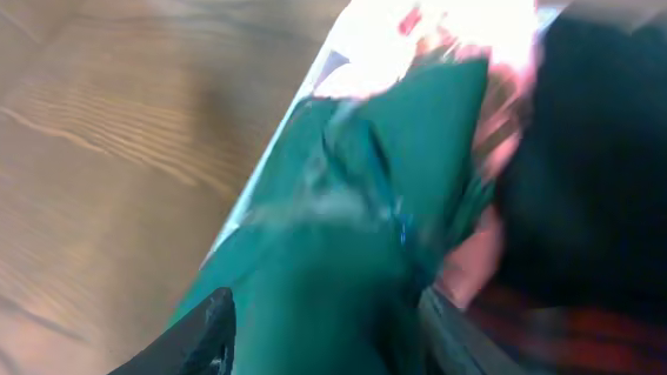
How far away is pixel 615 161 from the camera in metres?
0.181

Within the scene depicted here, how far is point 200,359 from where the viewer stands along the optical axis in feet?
0.211

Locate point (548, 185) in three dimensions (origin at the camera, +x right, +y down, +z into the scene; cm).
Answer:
(10.7, -0.1, 19.1)

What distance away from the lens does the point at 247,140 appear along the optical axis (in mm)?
425

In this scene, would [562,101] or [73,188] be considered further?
[73,188]

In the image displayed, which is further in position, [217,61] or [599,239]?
[217,61]

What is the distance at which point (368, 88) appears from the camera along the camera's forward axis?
0.733 ft

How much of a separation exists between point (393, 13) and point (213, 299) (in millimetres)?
202

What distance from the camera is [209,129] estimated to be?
0.447 metres

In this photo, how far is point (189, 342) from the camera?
0.212 feet

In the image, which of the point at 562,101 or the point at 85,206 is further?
the point at 85,206

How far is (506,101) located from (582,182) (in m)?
0.054

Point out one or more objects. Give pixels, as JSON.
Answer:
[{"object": "green cloth", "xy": [354, 206]}]

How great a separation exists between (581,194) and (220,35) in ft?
1.584

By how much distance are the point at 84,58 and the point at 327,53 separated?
1.714 feet

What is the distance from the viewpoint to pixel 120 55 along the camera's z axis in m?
0.561

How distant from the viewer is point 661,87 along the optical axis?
0.587ft

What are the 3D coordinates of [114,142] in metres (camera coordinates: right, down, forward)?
(-0.281, -0.057, 0.481)
